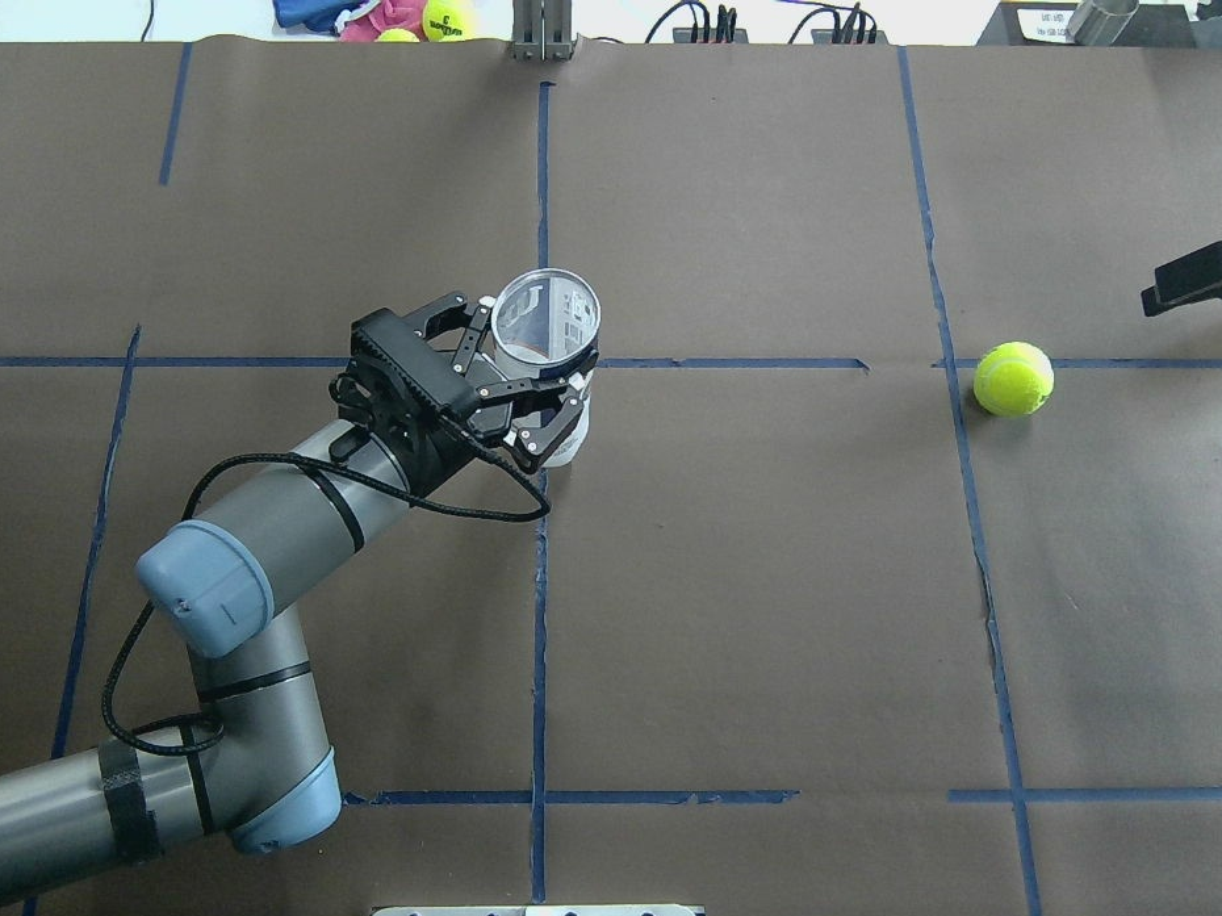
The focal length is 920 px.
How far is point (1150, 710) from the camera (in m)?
0.789
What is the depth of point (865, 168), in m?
0.981
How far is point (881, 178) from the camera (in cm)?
98.0
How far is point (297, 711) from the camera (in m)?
0.607
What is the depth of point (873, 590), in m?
0.822
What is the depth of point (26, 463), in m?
0.856
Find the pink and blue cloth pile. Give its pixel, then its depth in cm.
(344, 20), 115.9 cm
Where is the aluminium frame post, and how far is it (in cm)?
(542, 29), 99.1 cm
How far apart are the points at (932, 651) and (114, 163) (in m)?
0.949
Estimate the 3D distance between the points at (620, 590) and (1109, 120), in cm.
76.3
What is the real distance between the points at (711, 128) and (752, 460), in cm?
38.8
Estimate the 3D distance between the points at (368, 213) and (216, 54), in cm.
27.4
